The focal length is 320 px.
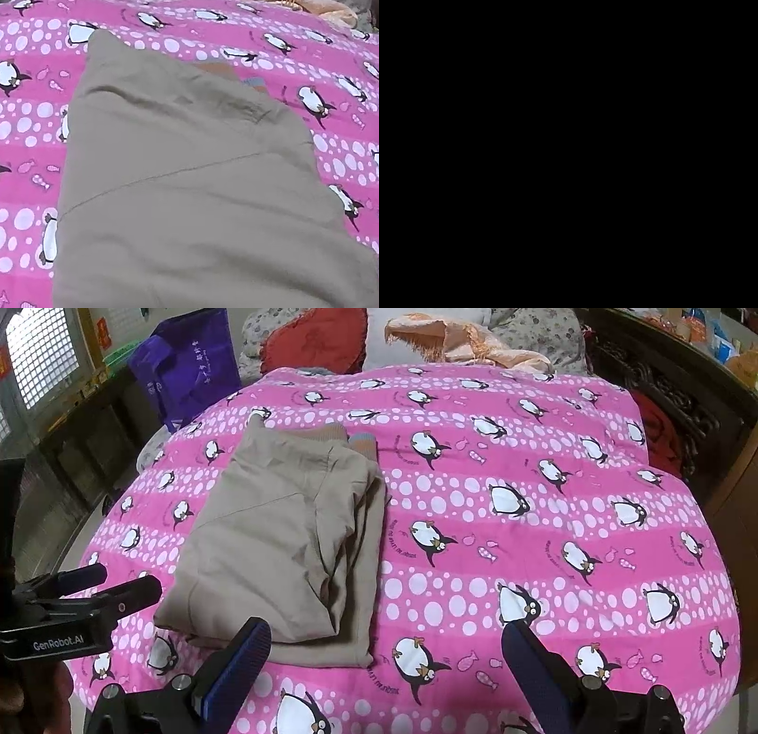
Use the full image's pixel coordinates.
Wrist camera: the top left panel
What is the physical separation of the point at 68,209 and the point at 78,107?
101mm

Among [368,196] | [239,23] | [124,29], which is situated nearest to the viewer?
[368,196]

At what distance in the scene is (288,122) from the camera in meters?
0.301

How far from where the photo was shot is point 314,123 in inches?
15.10

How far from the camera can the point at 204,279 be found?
186 millimetres

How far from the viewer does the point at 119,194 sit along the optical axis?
0.728ft

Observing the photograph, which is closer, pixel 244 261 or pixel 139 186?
pixel 244 261

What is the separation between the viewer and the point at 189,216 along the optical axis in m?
0.217

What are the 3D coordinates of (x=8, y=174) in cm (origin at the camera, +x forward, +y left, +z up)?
(27.4, 17.0, -1.4)

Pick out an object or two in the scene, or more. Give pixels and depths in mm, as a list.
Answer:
- folded beige garment [198, 219]: 217 mm

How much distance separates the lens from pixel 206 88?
0.294 meters

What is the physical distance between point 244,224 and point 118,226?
0.085m

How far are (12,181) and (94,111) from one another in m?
0.102

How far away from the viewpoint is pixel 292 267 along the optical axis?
0.189 meters

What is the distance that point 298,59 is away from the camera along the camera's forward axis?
452 mm

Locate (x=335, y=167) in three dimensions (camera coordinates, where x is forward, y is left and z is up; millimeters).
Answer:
(355, -171, -9)

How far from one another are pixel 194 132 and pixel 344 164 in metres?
0.208

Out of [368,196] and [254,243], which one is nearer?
[254,243]
